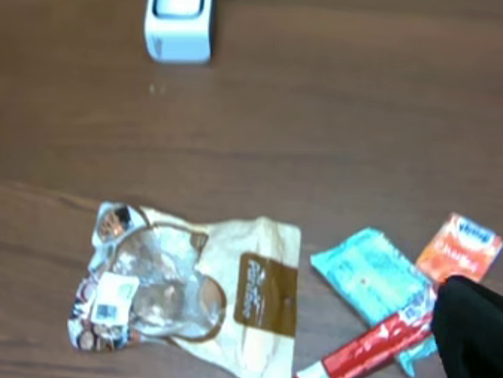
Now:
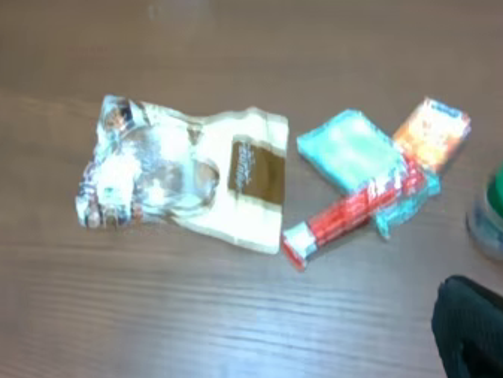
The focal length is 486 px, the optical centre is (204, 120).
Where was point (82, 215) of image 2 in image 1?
[74, 335]
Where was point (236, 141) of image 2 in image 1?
[244, 260]
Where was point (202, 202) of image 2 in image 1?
[206, 333]
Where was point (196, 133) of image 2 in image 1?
[200, 247]
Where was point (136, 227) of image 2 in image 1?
[134, 348]
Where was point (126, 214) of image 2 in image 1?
[122, 335]
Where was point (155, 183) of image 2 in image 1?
[155, 309]
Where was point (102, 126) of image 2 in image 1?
[98, 235]
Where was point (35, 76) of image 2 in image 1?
[27, 161]
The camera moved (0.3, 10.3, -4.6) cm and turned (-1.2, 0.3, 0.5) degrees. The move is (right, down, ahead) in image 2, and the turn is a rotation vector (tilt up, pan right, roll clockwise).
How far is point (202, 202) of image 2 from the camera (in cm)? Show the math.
Same point in image 1: (206, 333)
Lens distortion: small
Corrected for the turn = (206, 333) rotated by (1.2, -0.3, -0.5) degrees = (205, 321)
Disparity in y = 321 - 202 = 119 px
Pixels from centre = 321 - 120 = 201 px
Depth = (focal length * move down - pixels from centre * move ahead) / disparity = (486 * 10.3 - 201 * (-4.6)) / 119 = (5005.8 - (-924.6)) / 119 = 5930.4 / 119 = 49.8 cm
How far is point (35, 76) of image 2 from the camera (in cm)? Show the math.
Same point in image 1: (27, 161)
Lens distortion: small
Corrected for the turn = (27, 161) rotated by (1.2, -0.3, -0.5) degrees = (25, 152)
Disparity in y = 152 - 76 = 76 px
Pixels from centre = 152 - 120 = 32 px
Depth = (focal length * move down - pixels from centre * move ahead) / disparity = (486 * 10.3 - 32 * (-4.6)) / 76 = (5005.8 - (-147.2)) / 76 = 5153 / 76 = 67.8 cm
